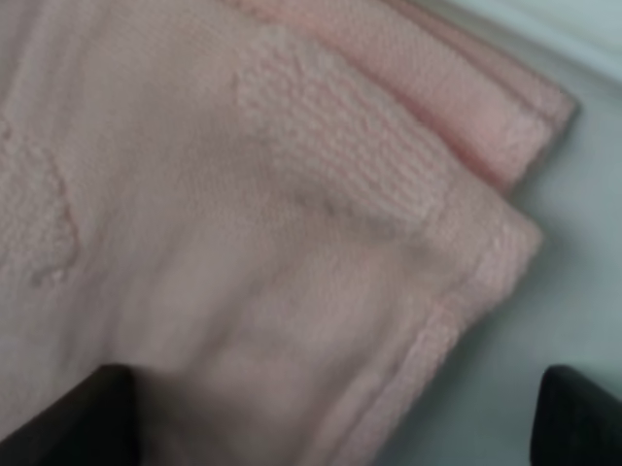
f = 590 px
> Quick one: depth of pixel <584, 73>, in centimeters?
approximately 10.1 centimeters
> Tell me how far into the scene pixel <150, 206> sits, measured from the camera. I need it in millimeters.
approximately 106 millimeters
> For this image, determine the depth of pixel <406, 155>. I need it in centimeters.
approximately 9.4 centimeters
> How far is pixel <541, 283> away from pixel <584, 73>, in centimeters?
approximately 3.9 centimeters
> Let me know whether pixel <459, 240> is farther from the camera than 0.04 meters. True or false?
true
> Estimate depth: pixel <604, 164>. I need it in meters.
approximately 0.105 meters
